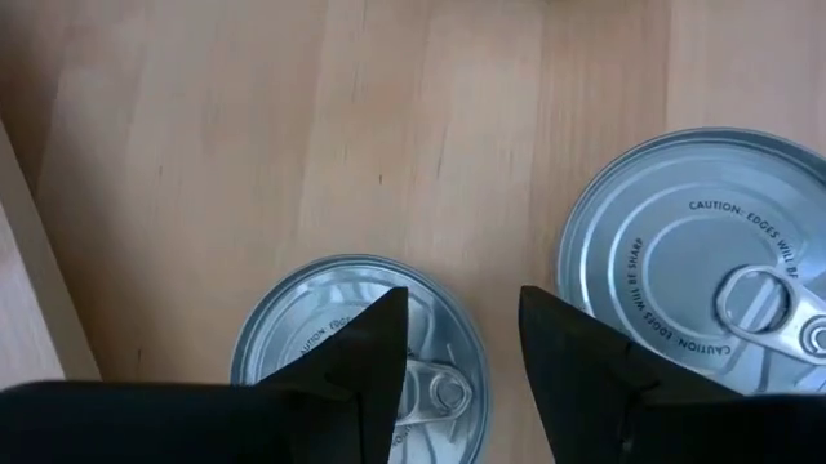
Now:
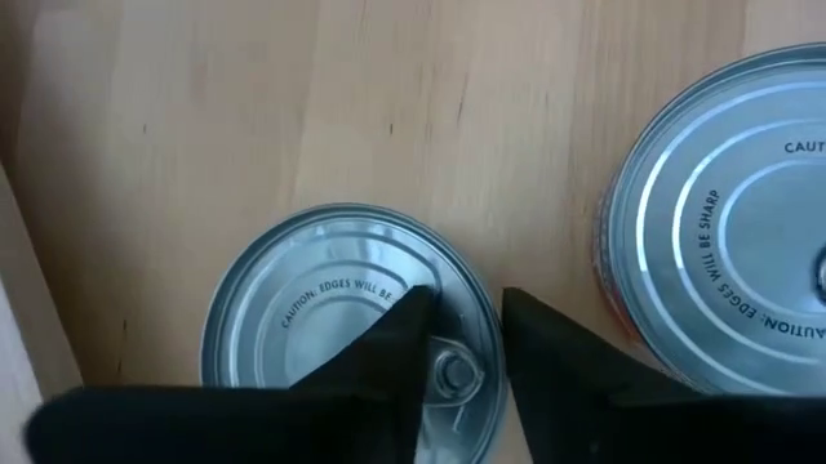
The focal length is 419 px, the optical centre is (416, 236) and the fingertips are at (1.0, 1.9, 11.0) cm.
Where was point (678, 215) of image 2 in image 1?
[612, 258]
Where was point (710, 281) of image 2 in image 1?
[637, 310]
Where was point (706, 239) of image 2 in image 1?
[633, 276]
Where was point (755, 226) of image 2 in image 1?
[671, 266]
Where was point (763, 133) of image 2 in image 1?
[673, 193]
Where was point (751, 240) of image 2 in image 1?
[668, 277]
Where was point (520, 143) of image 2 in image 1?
[489, 192]
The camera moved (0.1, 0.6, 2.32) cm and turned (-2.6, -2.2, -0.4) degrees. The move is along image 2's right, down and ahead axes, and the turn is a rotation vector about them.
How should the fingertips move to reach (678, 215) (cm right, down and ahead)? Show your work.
Same point in image 1: (612, 258)
Lens distortion: small
Without the rotation = (612, 258) rotated by (2.6, 2.2, 0.4) degrees = (632, 241)
Parallax in x = 632 - 678 = -46 px
Pixels from centre = 632 - 416 = 216 px
Depth = (focal length × move right - pixels from centre × move ahead) / parallax = (419 × 0.1 - 216 × 2.32) / (-46) = (41.9 - 501.12) / (-46) = -459.22 / (-46) = 10.0 cm
Right of the camera = (x - centre x) × depth / focal length = (678 - 416) × 10.0 / 419 = 6.3 cm
Down from the camera = (y - centre y) × depth / focal length = (215 - 236) × 10.0 / 419 = -0.5 cm
From the fingertips = (right, down, depth) - fingertips = (6.3, -0.5, 10.0) - (1.0, 1.9, 11.0) = (5.3, -2.4, -1.0) cm
Between the fingers? no
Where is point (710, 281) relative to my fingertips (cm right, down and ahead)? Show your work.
Same point in image 1: (637, 310)
Lens distortion: small
Without the rotation = (637, 310) rotated by (2.6, 2.2, 0.4) degrees = (656, 294)
Parallax in x = 656 - 710 = -54 px
Pixels from centre = 656 - 416 = 240 px
Depth = (focal length × move right - pixels from centre × move ahead) / parallax = (419 × 0.1 - 240 × 2.32) / (-54) = (41.9 - 556.8) / (-54) = -514.9 / (-54) = 9.5 cm
Right of the camera = (x - centre x) × depth / focal length = (710 - 416) × 9.5 / 419 = 6.7 cm
Down from the camera = (y - centre y) × depth / focal length = (281 - 236) × 9.5 / 419 = 1.0 cm
From the fingertips = (right, down, depth) - fingertips = (6.7, 1.0, 9.5) - (1.0, 1.9, 11.0) = (5.7, -0.9, -1.5) cm
Between the fingers? no
